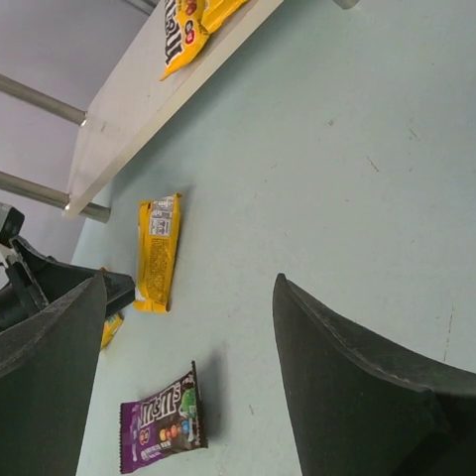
Query: Estimate the physical length of the yellow packet at pixel (158, 210) from the picture.
Result: I make the yellow packet at pixel (158, 210) about 11.7 cm.
Query: The yellow candy bag at pixel (210, 24) — depth?
Result: Estimated at 34.2 cm.
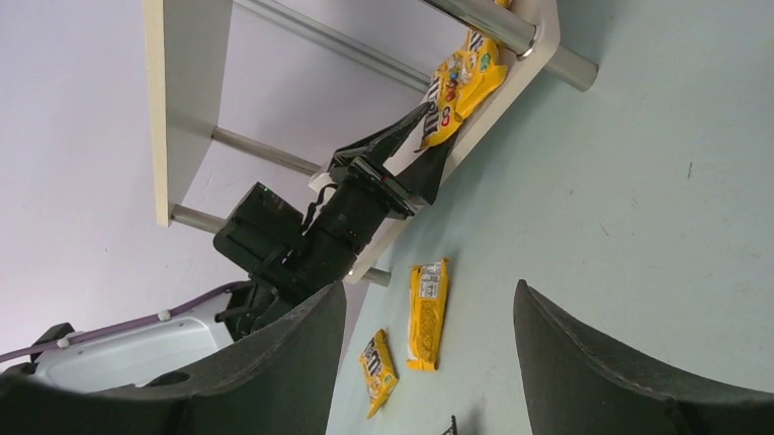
Query: The yellow packet at pixel (430, 280) — depth?
Result: Estimated at 48.9 cm.
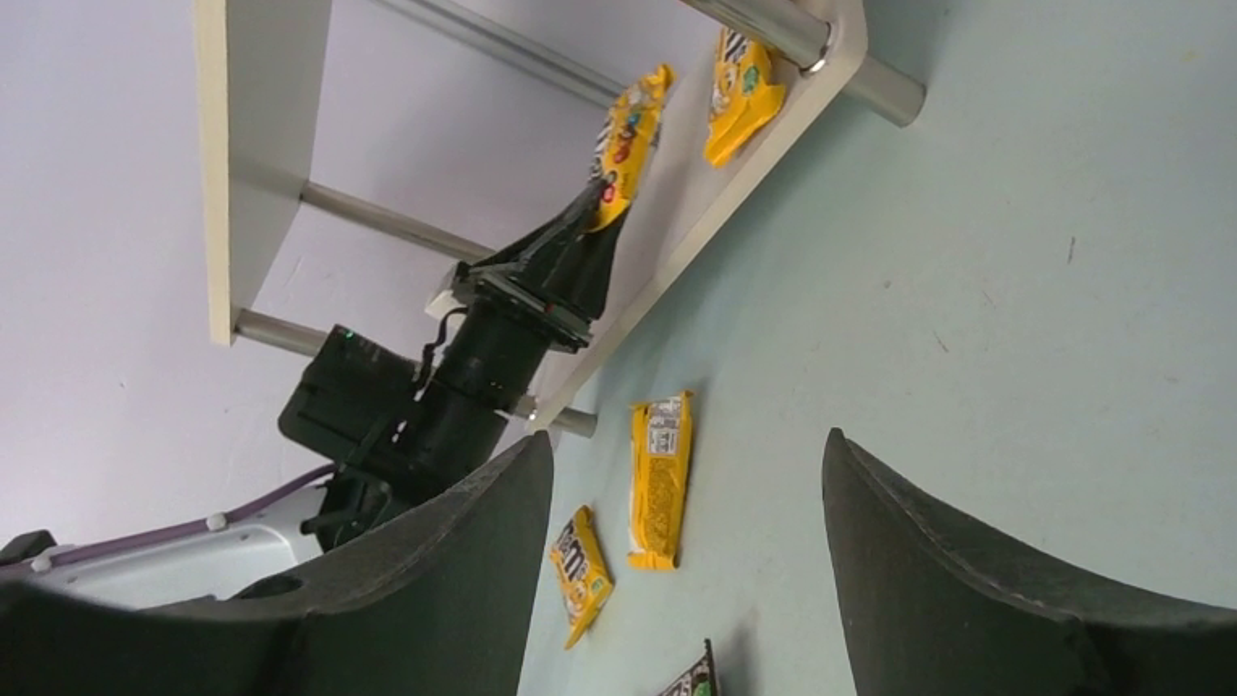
Query: The yellow candy bag at pixel (627, 138) — depth?
Result: Estimated at 44.5 cm.
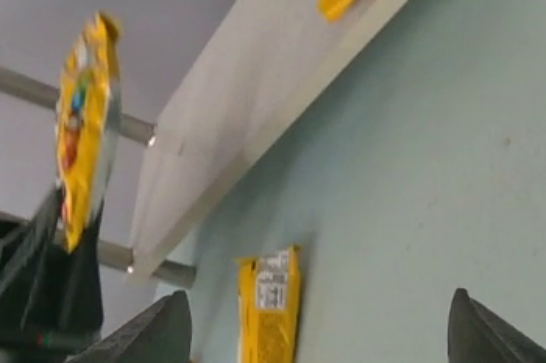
Query: The yellow candy bag at pixel (91, 75) — depth?
Result: Estimated at 35.1 cm.
